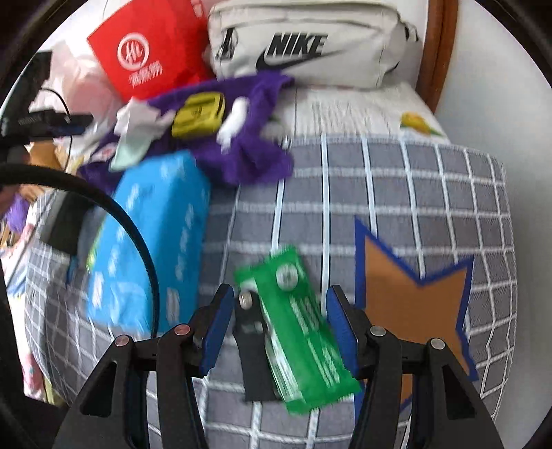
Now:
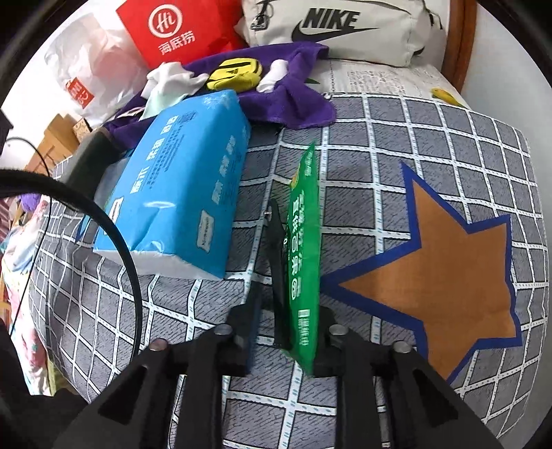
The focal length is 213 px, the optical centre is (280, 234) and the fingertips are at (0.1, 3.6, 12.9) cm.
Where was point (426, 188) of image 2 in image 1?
[379, 245]
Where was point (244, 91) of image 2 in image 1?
[206, 139]
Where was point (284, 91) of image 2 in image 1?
[239, 151]
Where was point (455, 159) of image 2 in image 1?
[415, 206]
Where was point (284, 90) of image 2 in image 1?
[239, 150]
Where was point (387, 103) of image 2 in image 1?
[348, 150]
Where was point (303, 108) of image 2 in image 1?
[258, 165]
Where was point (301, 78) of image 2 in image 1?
[259, 127]
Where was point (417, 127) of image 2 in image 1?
[376, 176]
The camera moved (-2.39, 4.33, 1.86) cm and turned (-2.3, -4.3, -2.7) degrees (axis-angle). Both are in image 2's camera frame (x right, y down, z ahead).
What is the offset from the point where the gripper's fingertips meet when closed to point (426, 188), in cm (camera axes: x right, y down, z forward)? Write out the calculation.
Same point in image 1: (379, 245)
Lens distortion: too large to triangulate
Depth by eye ≈ 14.0 cm
Right of the camera ≈ 11.8 cm
Down from the camera ≈ -3.8 cm
From the fingertips = (right, down, depth) − fingertips = (11.8, -3.8, 14.0) − (0.1, 3.6, 12.9) = (11.7, -7.4, 1.1) cm
Would closing now pinch that exact spot? no
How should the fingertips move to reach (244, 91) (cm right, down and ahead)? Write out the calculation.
Same point in image 1: (206, 139)
Lens distortion: too large to triangulate
Depth by eye ≈ 22.8 cm
Right of the camera ≈ -4.7 cm
Down from the camera ≈ -18.6 cm
From the fingertips = (right, down, depth) − fingertips = (-4.7, -18.6, 22.8) − (0.1, 3.6, 12.9) = (-4.8, -22.2, 9.9) cm
Would closing now pinch that exact spot? no
